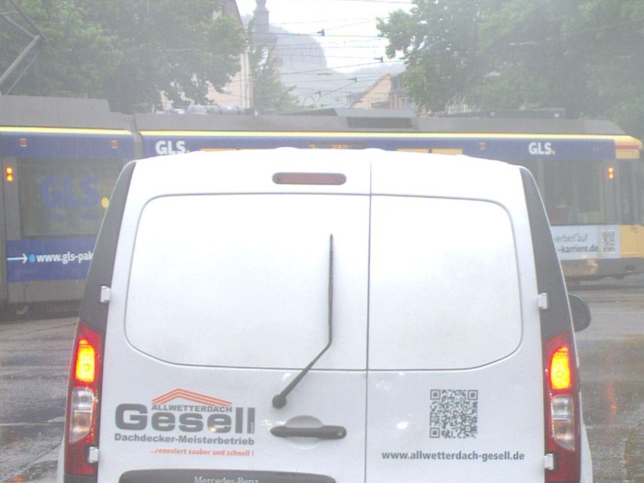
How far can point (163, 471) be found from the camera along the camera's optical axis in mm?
6873

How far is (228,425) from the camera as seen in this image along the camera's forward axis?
6851 mm

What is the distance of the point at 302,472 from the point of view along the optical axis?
6832 mm

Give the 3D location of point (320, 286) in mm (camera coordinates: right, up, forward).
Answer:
(-4, -139, 6871)

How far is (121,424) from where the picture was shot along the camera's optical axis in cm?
693

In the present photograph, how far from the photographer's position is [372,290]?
22.5 feet

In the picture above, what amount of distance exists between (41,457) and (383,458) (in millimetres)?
1075

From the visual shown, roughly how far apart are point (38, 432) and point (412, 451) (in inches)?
46.4

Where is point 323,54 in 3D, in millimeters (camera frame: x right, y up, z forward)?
(6, 581, 6858)

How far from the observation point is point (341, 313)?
684cm

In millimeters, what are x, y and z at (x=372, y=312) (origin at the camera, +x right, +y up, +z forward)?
(157, -223, 6854)

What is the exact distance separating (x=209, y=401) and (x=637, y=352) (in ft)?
4.41

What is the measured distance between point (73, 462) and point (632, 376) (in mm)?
1795

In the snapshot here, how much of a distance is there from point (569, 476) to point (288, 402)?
913 millimetres

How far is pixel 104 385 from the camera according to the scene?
694 cm

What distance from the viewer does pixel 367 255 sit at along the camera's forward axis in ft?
22.5

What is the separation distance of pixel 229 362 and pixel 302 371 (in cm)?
23

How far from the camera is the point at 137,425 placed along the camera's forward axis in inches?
270
